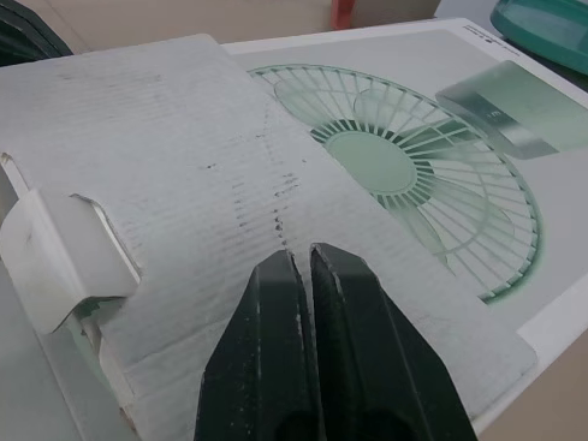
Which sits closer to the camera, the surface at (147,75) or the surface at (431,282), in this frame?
The surface at (431,282).
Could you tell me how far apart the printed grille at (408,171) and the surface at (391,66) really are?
About 68 millimetres.
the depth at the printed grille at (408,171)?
About 147 millimetres.
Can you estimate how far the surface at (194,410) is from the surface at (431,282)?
About 62 millimetres.
